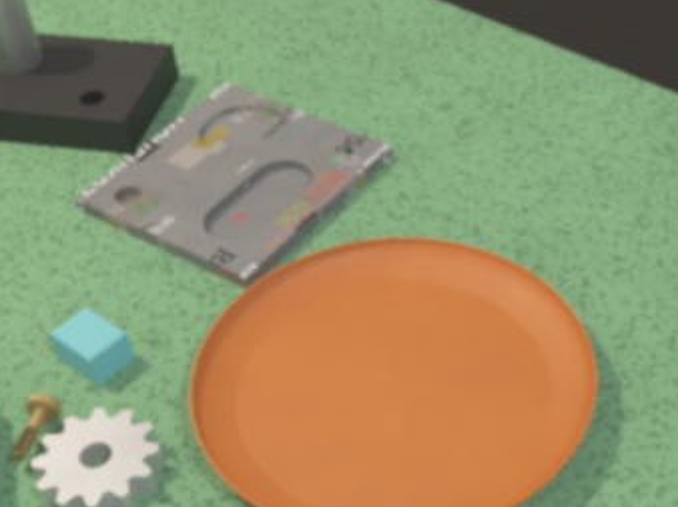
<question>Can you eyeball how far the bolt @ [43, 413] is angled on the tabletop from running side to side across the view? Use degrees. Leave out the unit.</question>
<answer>76</answer>
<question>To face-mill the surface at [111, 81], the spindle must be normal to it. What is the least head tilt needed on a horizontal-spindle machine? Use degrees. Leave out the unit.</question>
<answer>90</answer>
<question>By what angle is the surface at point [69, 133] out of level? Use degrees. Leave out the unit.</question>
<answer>90</answer>
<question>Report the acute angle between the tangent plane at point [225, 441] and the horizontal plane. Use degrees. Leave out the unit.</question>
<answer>24</answer>
